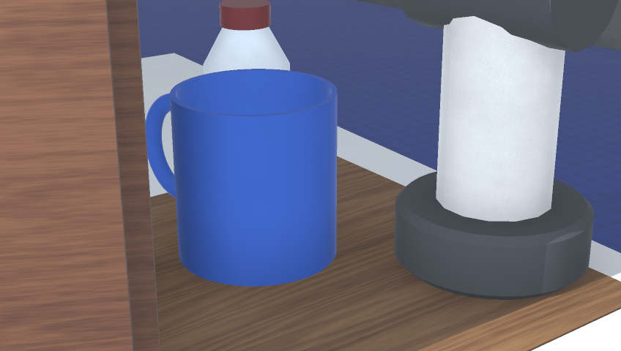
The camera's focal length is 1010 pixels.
The camera sees the mug seen at <250, 173> at a depth of 20 inches.
The camera sees the spot at pixel <245, 100> at a depth of 22 inches.
The camera sees the spot at pixel <616, 96> at a depth of 117 inches.
